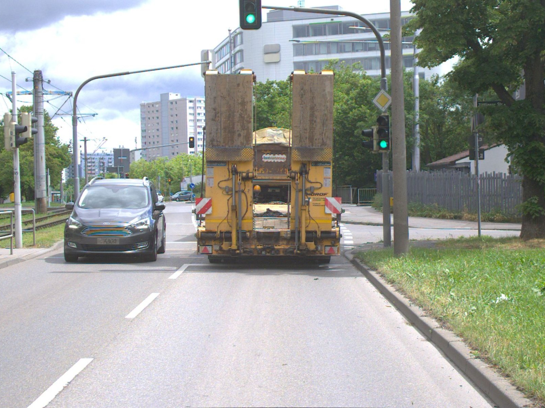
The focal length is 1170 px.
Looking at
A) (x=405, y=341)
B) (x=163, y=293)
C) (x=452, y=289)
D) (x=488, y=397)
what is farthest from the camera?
(x=163, y=293)

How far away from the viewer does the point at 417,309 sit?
1338 centimetres

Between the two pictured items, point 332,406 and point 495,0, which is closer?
point 332,406

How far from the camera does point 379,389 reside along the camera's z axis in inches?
349

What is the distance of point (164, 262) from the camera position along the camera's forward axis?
2244 cm

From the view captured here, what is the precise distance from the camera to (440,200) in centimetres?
4965

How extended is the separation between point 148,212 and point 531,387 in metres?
16.0

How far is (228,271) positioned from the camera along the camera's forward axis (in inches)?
805

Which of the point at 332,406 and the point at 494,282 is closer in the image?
the point at 332,406

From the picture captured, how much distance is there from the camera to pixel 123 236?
2267 cm

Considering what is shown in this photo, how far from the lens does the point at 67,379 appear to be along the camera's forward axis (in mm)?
9188

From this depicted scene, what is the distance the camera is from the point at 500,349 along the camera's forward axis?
373 inches

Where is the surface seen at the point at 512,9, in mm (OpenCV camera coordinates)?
(5405, -4351, 26193)

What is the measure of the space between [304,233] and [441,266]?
3.10m

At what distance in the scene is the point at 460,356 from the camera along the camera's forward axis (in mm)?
10047

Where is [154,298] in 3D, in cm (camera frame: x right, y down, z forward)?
(-158, 125, 1559)

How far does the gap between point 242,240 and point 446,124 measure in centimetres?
5670

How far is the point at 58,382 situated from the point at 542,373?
12.0 feet

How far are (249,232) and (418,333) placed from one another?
8.15 meters

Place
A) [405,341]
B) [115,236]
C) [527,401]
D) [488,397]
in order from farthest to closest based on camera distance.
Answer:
[115,236] → [405,341] → [488,397] → [527,401]

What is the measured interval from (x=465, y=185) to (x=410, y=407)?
134ft

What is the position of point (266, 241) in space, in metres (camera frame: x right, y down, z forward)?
(-0.11, 0.64, 20.36)
